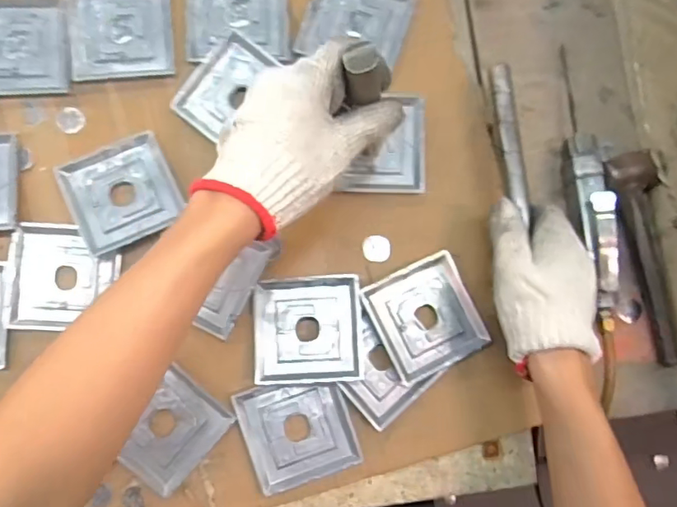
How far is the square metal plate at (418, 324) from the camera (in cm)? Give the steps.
Opposite edges: (396, 271), (444, 371)
Actual size parallel to the image plane ≈ 9.5 cm
Size in pixels = √((444 - 396)² + (371 - 271)²) = 111 px
Focal length ≈ 530 px
Distance = focal length × actual size / size in pixels = 530 × 9.5 / 111 = 45.4 cm
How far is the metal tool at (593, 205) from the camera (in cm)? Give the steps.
Opposite edges: (561, 45), (611, 329)
Actual size parallel to the image plane ≈ 25.5 cm
Size in pixels = √((611 - 561)² + (329 - 45)²) = 288 px
Distance = focal length × actual size / size in pixels = 530 × 25.5 / 288 = 46.9 cm
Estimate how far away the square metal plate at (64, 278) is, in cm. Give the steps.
Opposite edges: (7, 276), (119, 275)
Actual size parallel to the image plane ≈ 9.6 cm
Size in pixels = √((119 - 7)² + (276 - 275)²) = 112 px
Distance = focal length × actual size / size in pixels = 530 × 9.6 / 112 = 45.4 cm
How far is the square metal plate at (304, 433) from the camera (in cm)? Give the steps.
Opposite edges: (245, 447), (349, 413)
Actual size parallel to the image plane ≈ 9.3 cm
Size in pixels = √((349 - 245)² + (447 - 413)²) = 109 px
Distance = focal length × actual size / size in pixels = 530 × 9.3 / 109 = 45.2 cm
